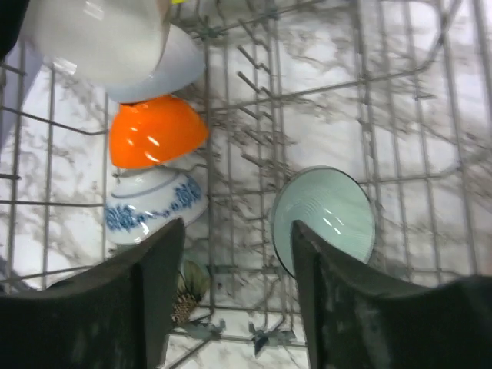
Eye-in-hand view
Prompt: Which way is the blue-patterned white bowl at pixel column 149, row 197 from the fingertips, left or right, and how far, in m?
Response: Compared with the fingertips, the blue-patterned white bowl at pixel column 149, row 197 sits off to the side by 0.091m to the left.

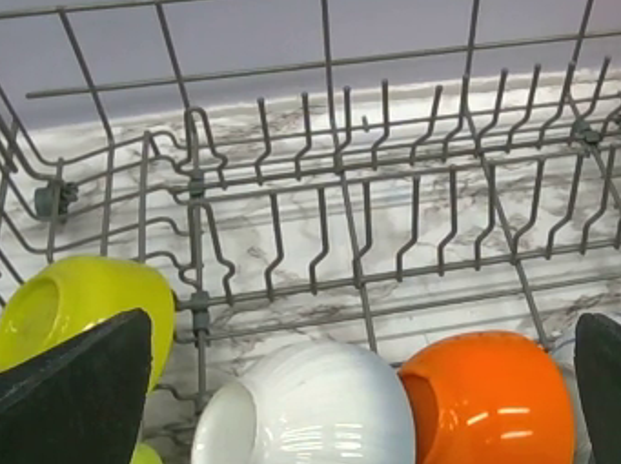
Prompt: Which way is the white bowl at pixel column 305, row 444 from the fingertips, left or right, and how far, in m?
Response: Compared with the fingertips, the white bowl at pixel column 305, row 444 sits off to the side by 0.031m to the left.

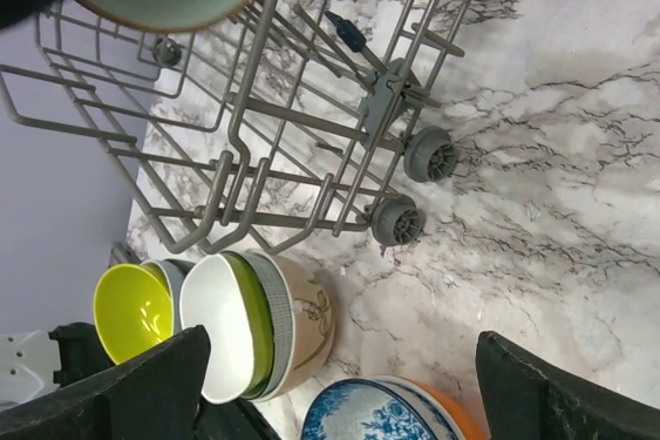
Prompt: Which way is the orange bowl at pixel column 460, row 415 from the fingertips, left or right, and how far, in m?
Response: Compared with the fingertips, the orange bowl at pixel column 460, row 415 sits off to the side by 0.062m to the right.

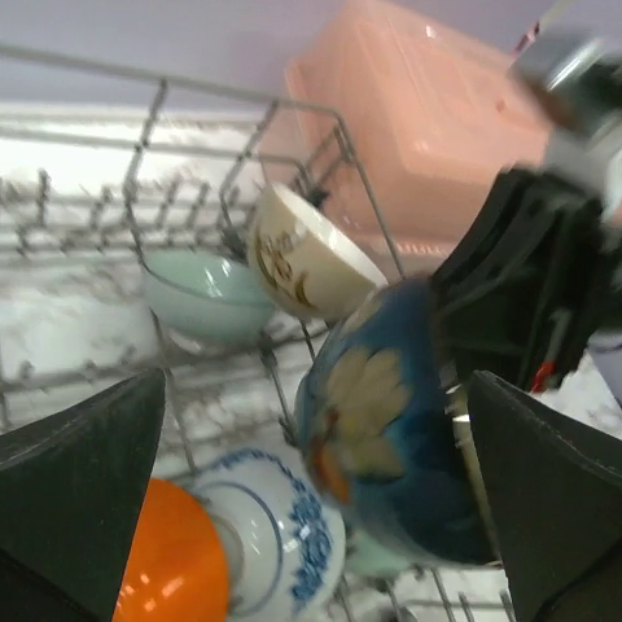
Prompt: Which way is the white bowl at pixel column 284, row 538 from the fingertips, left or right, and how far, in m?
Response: Compared with the fingertips, the white bowl at pixel column 284, row 538 sits off to the side by 0.024m to the left.

